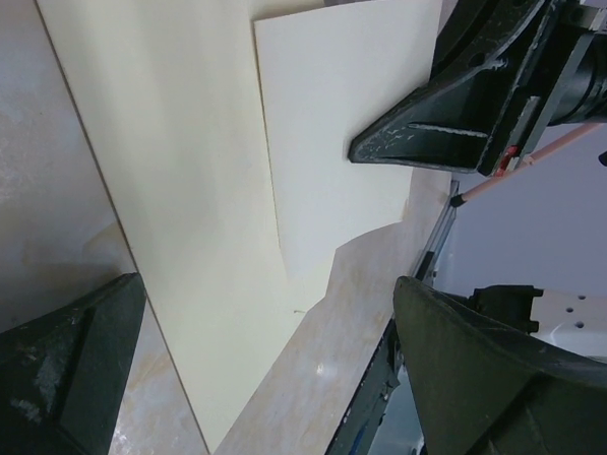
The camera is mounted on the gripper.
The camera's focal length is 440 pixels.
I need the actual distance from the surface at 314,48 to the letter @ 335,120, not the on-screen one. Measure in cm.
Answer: Roughly 4.1 cm.
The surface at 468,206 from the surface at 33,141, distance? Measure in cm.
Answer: Roughly 83.5 cm.
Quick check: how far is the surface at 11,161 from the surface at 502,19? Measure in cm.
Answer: Roughly 23.5 cm.
